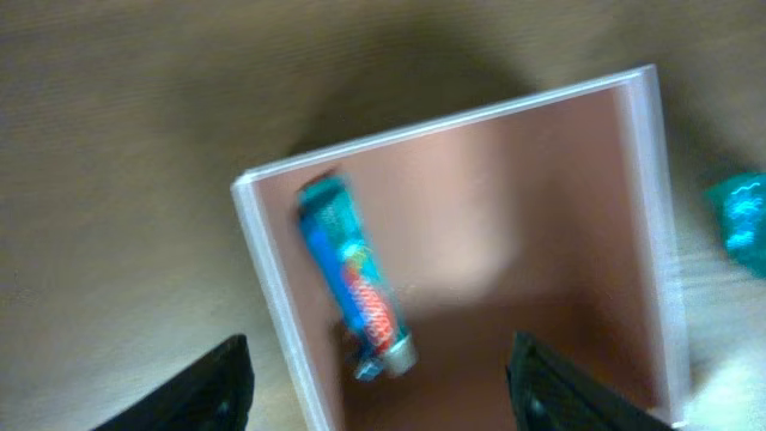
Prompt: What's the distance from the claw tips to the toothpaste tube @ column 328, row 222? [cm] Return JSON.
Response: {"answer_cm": 17}

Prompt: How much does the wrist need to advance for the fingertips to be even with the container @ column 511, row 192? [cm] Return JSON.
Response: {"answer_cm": 19}

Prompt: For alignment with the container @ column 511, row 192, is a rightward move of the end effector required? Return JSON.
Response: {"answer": true}

